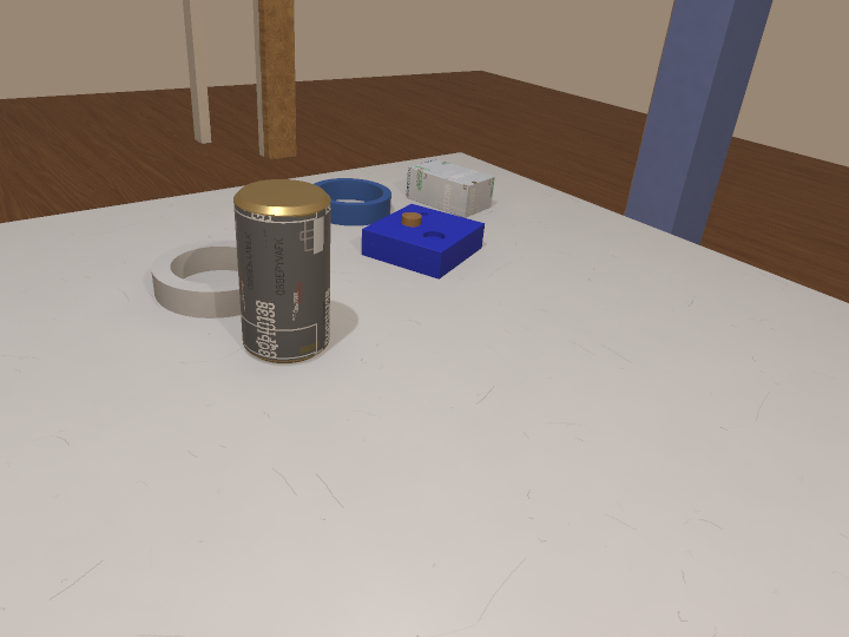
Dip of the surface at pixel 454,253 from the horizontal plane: 89 deg
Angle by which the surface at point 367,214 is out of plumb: 0 deg
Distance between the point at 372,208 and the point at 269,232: 310 millimeters
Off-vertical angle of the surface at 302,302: 0 deg
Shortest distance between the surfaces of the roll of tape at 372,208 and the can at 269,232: 220 millimeters
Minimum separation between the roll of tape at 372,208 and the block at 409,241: 33 millimeters
